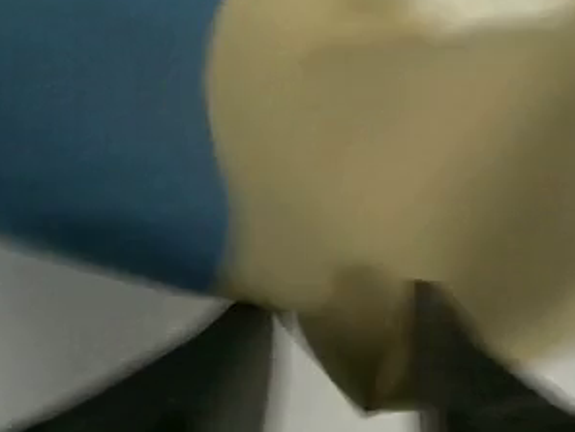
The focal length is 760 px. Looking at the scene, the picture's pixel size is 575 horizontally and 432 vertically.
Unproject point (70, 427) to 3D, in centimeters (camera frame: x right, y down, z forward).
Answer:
(-2.2, 2.1, 8.0)

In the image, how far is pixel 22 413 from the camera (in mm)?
216

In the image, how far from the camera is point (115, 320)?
0.217 m

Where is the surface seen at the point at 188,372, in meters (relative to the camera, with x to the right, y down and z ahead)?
(-0.012, 0.020, 0.097)

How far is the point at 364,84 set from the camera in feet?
0.590

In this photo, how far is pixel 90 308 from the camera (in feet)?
0.699

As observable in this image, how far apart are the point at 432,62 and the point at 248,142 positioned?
0.050 metres

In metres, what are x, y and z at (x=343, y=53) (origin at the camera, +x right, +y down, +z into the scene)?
(0.014, -0.039, 0.182)

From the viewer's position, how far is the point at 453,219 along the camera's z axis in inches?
7.11

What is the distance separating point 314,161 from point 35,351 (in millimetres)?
96

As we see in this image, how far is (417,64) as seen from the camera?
0.183m

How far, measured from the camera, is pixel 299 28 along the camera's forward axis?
0.181 metres

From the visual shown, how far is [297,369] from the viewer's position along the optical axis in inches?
9.55

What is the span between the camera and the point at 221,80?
175 millimetres
